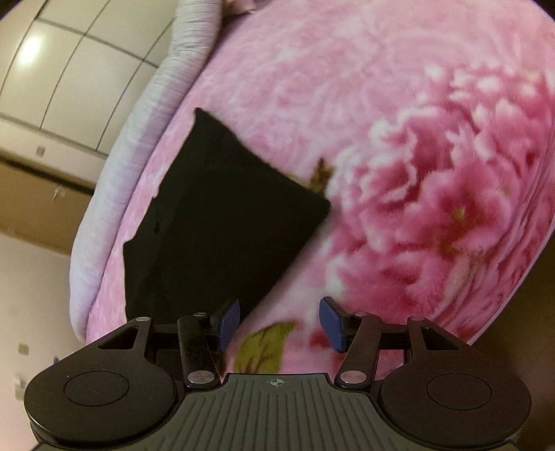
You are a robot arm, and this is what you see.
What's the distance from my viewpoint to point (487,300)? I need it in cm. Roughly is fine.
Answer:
10cm
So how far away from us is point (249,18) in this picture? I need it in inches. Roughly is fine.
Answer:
23in
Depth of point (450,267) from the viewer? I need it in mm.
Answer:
115mm
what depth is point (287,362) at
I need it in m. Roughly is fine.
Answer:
0.17m
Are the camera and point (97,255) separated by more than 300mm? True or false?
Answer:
True
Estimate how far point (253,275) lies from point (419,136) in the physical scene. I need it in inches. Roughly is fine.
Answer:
7in
